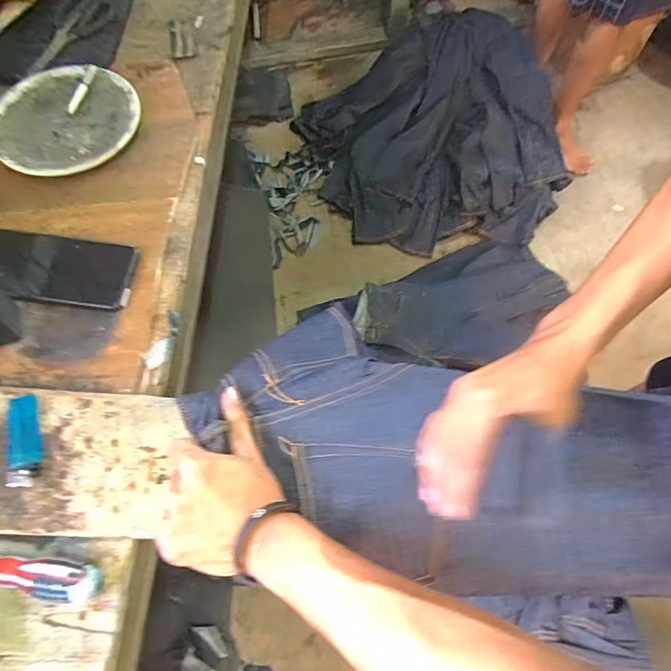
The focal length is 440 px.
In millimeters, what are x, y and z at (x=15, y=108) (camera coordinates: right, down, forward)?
(-389, -272, 583)

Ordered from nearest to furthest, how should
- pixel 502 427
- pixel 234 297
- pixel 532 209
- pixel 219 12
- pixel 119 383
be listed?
pixel 502 427, pixel 119 383, pixel 219 12, pixel 234 297, pixel 532 209

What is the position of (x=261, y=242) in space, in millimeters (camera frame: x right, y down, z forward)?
(-244, -300, 1521)

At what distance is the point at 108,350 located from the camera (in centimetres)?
45.0

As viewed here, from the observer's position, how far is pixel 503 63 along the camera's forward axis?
1.68 metres

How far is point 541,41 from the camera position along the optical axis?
63.58 inches

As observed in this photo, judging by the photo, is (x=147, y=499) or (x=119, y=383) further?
(x=119, y=383)

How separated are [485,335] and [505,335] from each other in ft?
0.22

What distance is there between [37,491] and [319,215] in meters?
1.34

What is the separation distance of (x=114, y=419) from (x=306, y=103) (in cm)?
171.2

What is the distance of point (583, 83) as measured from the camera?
5.377 ft

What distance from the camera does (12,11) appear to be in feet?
2.13

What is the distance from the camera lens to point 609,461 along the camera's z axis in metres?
0.38

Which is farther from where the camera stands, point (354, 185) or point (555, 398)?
point (354, 185)

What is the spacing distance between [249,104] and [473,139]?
82.9 cm

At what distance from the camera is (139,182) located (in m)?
0.55

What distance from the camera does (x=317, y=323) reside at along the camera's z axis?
0.50 meters

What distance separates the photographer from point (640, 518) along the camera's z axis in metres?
0.36

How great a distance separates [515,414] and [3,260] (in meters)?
0.53

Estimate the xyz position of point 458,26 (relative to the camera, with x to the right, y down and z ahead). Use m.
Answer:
(0.442, -1.087, 1.696)

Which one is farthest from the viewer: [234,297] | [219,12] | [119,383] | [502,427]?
[234,297]

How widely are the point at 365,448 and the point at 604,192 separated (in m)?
1.72

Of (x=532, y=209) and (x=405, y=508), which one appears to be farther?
(x=532, y=209)
